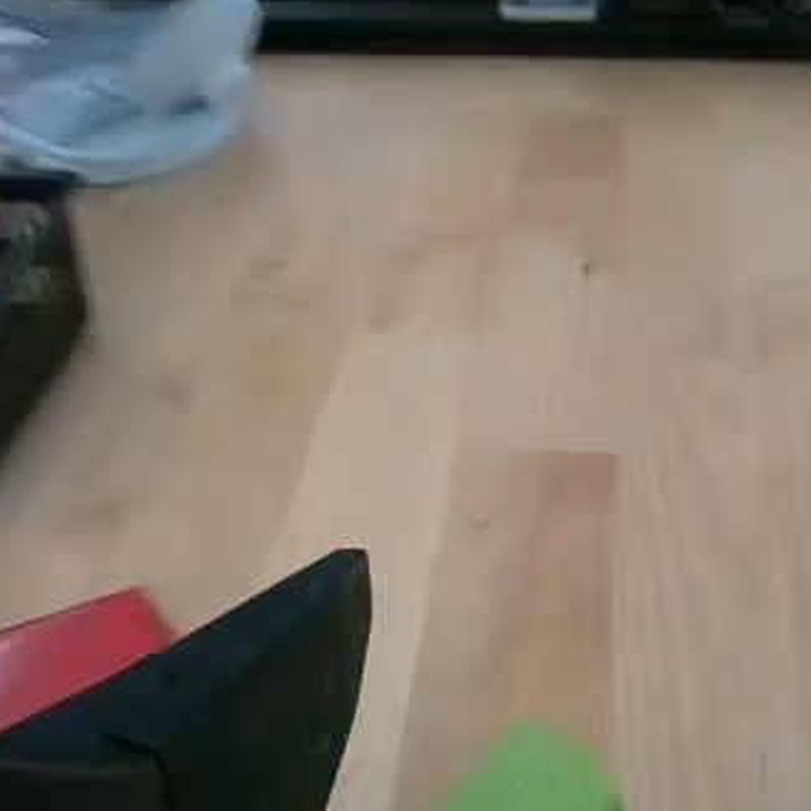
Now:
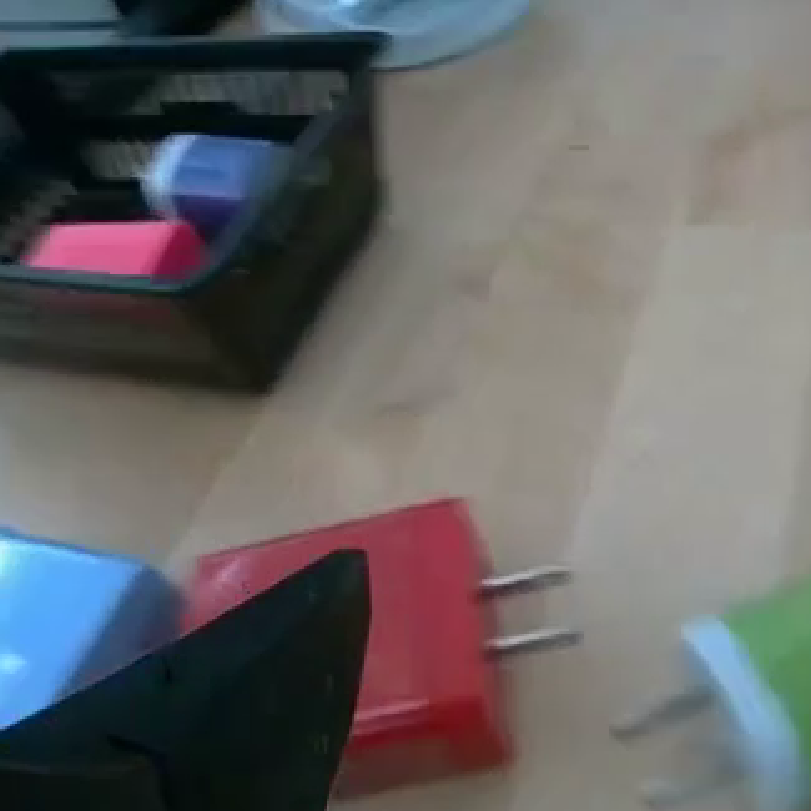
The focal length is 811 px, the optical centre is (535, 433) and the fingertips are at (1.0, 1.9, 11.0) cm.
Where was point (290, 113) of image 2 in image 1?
out of view
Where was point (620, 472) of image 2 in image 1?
[295, 551]
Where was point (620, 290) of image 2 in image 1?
[306, 393]
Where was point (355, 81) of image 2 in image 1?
[52, 210]
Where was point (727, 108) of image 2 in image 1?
[404, 228]
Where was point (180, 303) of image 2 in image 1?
out of view
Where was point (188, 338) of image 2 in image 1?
out of view
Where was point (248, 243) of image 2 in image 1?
out of view
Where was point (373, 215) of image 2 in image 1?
[76, 331]
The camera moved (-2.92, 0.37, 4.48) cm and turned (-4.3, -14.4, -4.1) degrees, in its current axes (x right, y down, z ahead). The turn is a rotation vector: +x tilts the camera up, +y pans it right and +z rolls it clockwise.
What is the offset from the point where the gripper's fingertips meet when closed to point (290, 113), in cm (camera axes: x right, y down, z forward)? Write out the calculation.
In image 1: out of view, so can't triangulate
Estimated depth ≈ 25.9 cm
Right of the camera = (x − centre x) × depth ÷ focal length = (290 − 535) × 25.9 ÷ 811 = -7.8 cm
Down from the camera = (y − centre y) × depth ÷ focal length = (113 − 433) × 25.9 ÷ 811 = -10.2 cm
Offset = (right, down, depth) − fingertips = (-7.8, -10.2, 25.9) − (1.0, 1.9, 11.0) = (-8.8, -12.1, 14.9) cm
If I closed now, would that point be between the fingertips? no
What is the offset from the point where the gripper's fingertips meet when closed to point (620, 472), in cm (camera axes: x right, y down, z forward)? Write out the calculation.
In image 1: (295, 551)
Lens distortion: small
Corrected for the turn = (295, 551) rotated by (4.3, 14.4, 4.1) degrees = (501, 476)
Shift in x = 501 − 620 = -119 px
Pixels from centre = 501 − 535 = -34 px
Depth = (focal length × move right − pixels from centre × move ahead) ÷ shift = (811 × (-2.92) − (-34) × 4.48) ÷ (-119) = (-2368.12 − (-152.32)) ÷ (-119) = -2215.8 ÷ (-119) = 18.6 cm
Right of the camera = (x − centre x) × depth ÷ focal length = (620 − 535) × 18.6 ÷ 811 = 1.9 cm
Down from the camera = (y − centre y) × depth ÷ focal length = (472 − 433) × 18.6 ÷ 811 = 0.9 cm
Offset = (right, down, depth) − fingertips = (1.9, 0.9, 18.6) − (1.0, 1.9, 11.0) = (0.9, -1.0, 7.6) cm
If I closed now, would that point be between the fingertips? no
